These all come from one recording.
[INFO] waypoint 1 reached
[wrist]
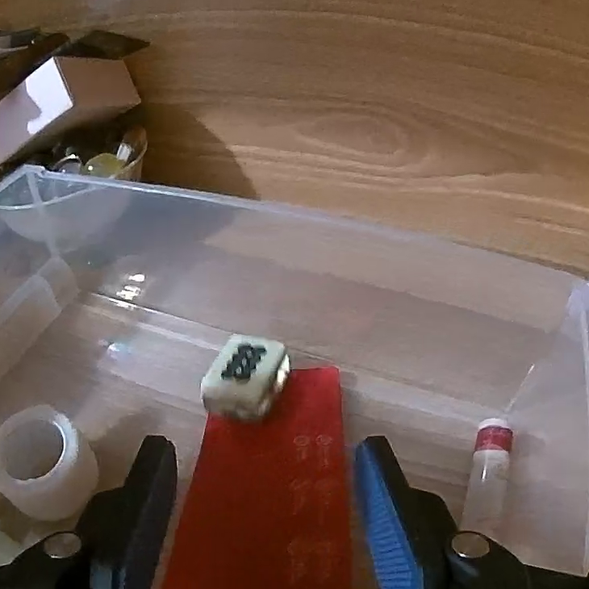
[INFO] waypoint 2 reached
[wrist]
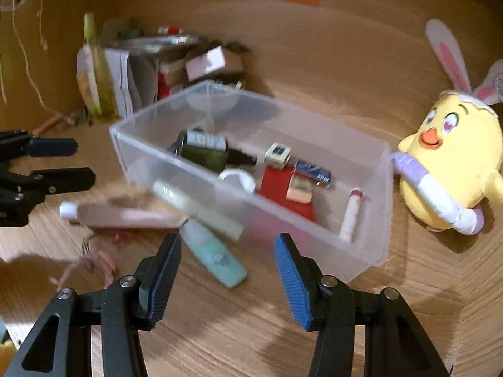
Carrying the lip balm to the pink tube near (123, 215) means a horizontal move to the left in the frame.
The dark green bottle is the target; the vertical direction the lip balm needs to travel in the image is up.
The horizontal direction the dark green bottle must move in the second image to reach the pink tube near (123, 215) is left.
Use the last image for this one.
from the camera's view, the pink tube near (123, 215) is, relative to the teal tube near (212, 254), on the left.
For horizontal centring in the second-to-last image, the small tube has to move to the left.
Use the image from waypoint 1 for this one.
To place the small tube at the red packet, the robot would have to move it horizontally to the left in the image.
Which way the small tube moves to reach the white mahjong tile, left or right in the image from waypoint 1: left.
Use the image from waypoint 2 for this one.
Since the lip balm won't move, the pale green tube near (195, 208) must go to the right in the image to meet it.
